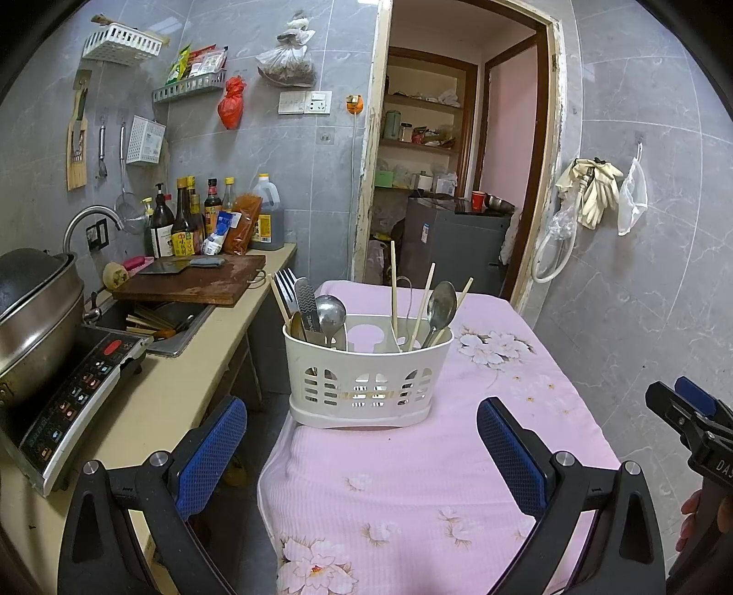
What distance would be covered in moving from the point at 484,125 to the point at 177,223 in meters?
2.04

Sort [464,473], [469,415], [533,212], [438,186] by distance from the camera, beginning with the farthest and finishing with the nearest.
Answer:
[438,186] → [533,212] → [469,415] → [464,473]

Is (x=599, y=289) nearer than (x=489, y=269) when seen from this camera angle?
Yes

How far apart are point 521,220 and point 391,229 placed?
1121mm

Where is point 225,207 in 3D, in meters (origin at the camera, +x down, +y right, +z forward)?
(-0.386, -0.470, 0.836)

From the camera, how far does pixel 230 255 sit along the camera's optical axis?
2.397 ft

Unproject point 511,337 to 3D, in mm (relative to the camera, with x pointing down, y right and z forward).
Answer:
(40, 326, 556)

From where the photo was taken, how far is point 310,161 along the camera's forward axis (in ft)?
2.65

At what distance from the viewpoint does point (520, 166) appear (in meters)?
1.24

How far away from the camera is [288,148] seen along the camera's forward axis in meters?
0.78

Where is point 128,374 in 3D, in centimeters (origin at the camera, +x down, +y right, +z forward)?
(8.1, -33.9, 29.9)

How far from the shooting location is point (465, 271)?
1.43 metres

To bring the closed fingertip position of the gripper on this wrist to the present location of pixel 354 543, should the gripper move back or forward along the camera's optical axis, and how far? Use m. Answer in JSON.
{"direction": "forward", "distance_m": 0.066}

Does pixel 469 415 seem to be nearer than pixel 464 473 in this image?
No

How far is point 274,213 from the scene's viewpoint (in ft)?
2.66

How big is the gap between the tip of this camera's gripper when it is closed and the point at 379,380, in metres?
0.17

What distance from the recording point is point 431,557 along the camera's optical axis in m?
0.18

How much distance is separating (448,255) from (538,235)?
51.0 centimetres

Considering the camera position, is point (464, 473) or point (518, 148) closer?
point (464, 473)

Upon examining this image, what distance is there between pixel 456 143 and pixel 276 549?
2.47 m

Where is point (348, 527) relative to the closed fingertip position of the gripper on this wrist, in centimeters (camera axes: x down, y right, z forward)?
(16.1, -1.3, 8.2)

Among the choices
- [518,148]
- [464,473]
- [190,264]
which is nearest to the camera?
[464,473]

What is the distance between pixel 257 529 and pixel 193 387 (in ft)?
2.31

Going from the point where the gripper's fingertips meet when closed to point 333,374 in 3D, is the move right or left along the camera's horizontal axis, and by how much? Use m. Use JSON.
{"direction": "left", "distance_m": 0.029}

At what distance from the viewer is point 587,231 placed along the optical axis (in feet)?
2.53

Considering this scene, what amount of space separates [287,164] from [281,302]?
72.2cm

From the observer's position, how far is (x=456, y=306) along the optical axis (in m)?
0.31
